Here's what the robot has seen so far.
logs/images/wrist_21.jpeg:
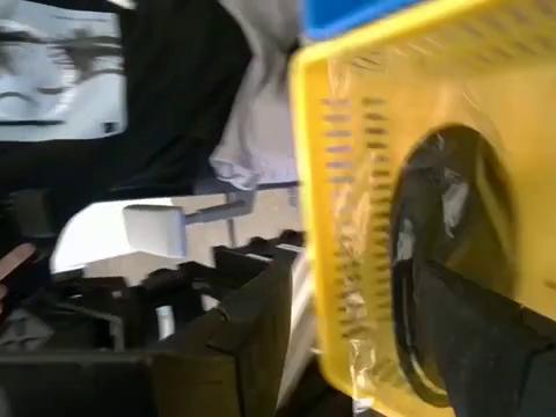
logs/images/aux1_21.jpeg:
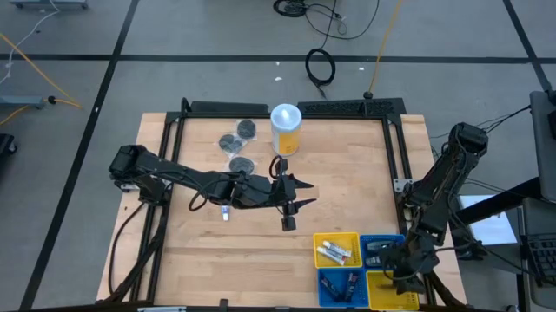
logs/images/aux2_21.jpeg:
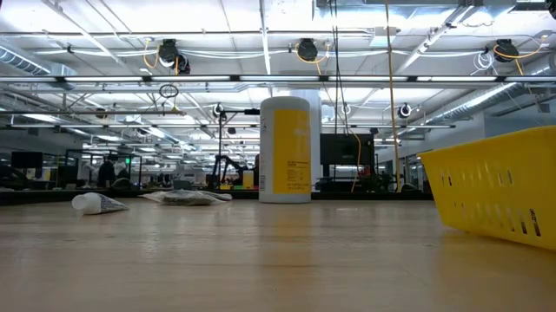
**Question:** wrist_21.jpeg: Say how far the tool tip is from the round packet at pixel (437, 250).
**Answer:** 4.6 cm

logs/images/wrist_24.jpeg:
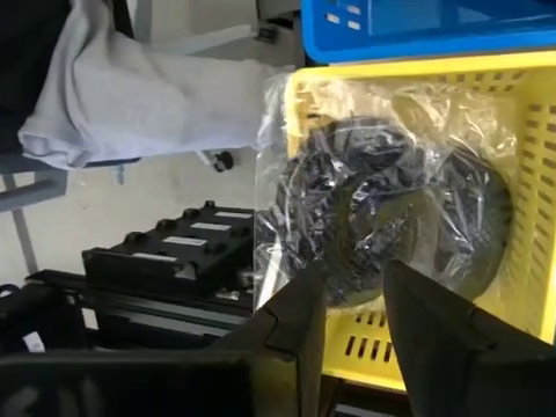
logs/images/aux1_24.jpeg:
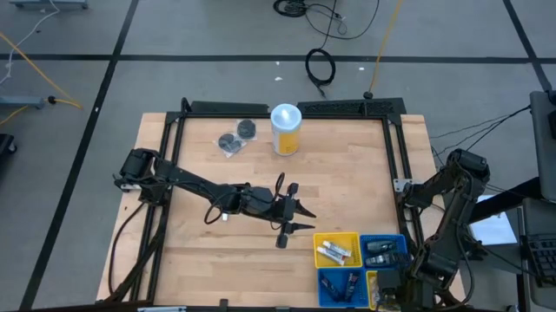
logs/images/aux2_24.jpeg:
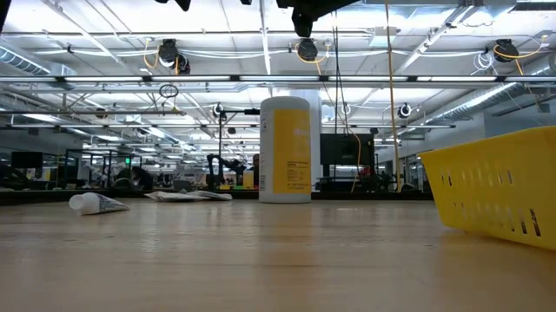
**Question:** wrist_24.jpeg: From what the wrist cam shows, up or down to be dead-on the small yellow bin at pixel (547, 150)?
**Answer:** Up

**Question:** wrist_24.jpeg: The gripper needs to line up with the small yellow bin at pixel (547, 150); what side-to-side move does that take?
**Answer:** Right by 8.2 cm

